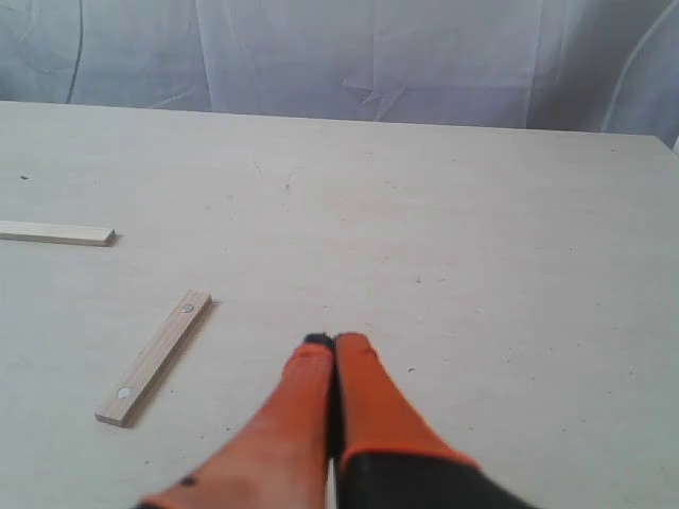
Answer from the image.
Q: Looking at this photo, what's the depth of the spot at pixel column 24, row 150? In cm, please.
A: 58.7 cm.
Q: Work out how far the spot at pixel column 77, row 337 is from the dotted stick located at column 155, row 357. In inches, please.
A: About 2.4 in apart.
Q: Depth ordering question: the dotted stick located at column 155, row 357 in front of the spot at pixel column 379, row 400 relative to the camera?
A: No.
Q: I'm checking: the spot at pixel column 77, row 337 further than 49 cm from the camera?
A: No.
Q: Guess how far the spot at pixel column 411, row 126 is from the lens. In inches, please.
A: 26.5 in from the camera.
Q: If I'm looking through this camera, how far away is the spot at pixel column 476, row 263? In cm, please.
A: 43.9 cm from the camera.
